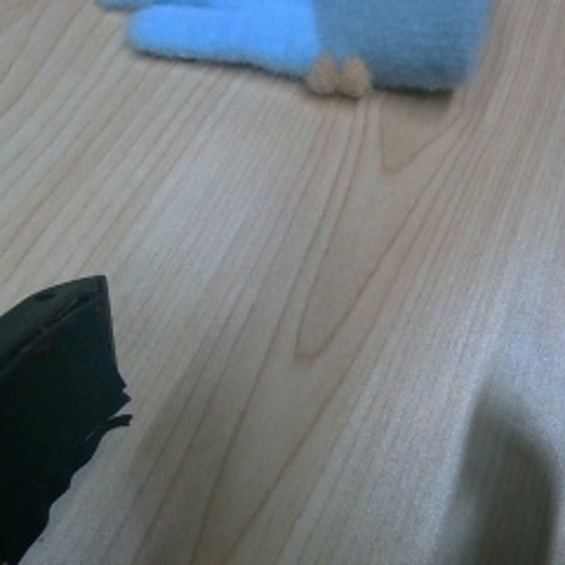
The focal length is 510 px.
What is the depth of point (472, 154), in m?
0.144
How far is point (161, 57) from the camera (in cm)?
15.9
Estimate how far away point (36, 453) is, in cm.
6.8
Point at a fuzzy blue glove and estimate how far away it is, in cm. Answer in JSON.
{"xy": [347, 43], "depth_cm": 14.4}
